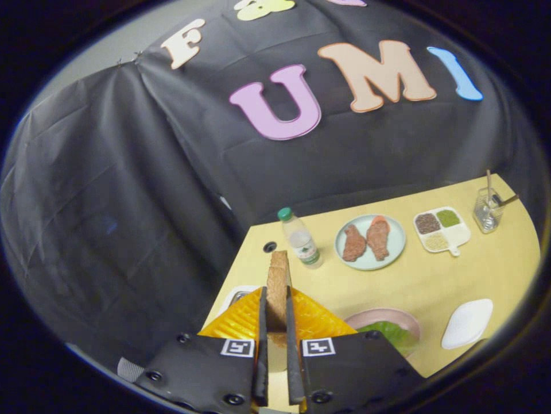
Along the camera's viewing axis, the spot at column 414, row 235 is 437 mm out.
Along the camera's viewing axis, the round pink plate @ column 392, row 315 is 263 mm out.
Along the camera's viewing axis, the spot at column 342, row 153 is 667 mm out.
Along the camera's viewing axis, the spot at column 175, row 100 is 644 mm out.
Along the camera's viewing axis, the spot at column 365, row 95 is 470 mm out.
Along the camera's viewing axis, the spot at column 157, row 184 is 673 mm out.
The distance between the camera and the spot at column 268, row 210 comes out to 915 mm.
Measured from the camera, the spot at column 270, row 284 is 132 mm away.
